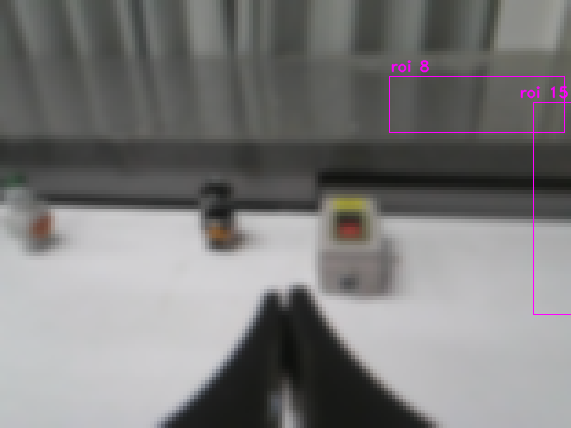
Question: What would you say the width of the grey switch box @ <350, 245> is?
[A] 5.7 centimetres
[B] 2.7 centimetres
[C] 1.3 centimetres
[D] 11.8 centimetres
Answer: A

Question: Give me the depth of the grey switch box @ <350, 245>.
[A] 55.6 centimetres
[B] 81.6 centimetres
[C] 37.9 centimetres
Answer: C

